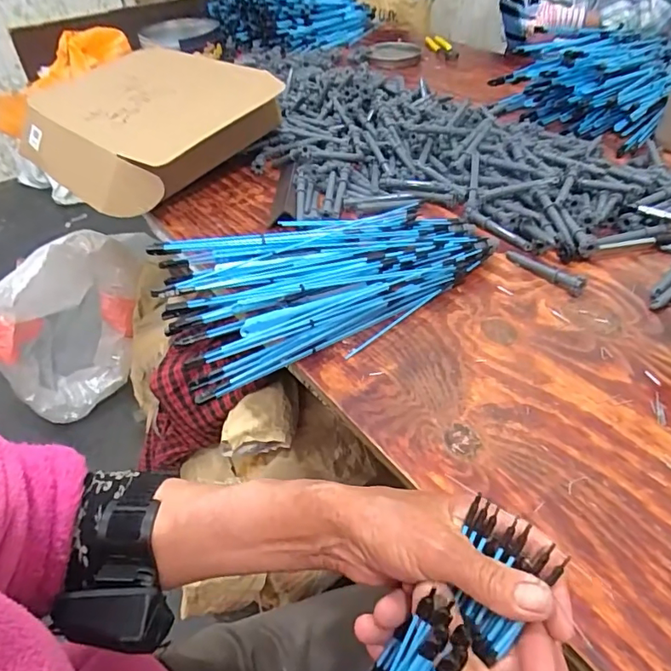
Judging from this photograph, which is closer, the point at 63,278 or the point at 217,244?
the point at 217,244

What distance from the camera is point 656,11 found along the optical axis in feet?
3.79

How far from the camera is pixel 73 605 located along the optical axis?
0.31 m

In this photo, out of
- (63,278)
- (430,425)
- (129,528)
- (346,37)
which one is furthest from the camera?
(346,37)

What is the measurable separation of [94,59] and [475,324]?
1.02m

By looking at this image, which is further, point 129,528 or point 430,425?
point 430,425

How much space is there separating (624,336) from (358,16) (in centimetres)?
149.6

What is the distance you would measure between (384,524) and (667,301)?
423 millimetres

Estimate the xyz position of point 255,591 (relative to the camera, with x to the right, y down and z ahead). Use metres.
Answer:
(-0.134, 0.430, 0.840)

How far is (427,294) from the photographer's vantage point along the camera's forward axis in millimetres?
537

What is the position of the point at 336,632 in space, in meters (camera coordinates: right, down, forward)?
(0.001, 0.308, 0.519)

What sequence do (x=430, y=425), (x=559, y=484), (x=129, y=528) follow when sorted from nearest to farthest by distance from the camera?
1. (x=129, y=528)
2. (x=559, y=484)
3. (x=430, y=425)

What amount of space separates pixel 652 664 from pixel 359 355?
0.31m

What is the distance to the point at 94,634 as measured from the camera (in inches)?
11.59

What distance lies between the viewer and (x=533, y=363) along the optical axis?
0.47 metres

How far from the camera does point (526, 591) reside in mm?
258

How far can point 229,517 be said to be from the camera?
319 millimetres

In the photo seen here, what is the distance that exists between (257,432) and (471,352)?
364mm

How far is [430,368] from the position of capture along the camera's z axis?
0.47 m

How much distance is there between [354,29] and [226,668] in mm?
1691

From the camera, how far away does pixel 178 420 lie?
85.3 centimetres

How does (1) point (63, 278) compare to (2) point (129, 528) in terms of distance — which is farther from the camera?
(1) point (63, 278)

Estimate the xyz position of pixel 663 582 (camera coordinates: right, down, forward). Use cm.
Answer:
(21.3, 16.0, 32.5)
